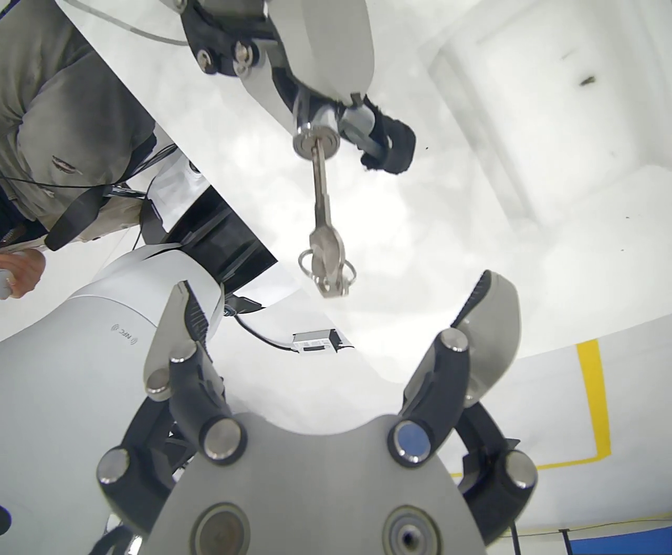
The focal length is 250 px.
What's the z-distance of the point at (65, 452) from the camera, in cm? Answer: 22.4
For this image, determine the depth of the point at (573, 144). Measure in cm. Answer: 26.9
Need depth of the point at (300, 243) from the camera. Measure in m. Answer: 0.450
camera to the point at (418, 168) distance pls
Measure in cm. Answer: 34.1
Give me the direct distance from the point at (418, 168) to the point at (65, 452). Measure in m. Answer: 0.517
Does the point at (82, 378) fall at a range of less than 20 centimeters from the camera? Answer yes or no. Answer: No
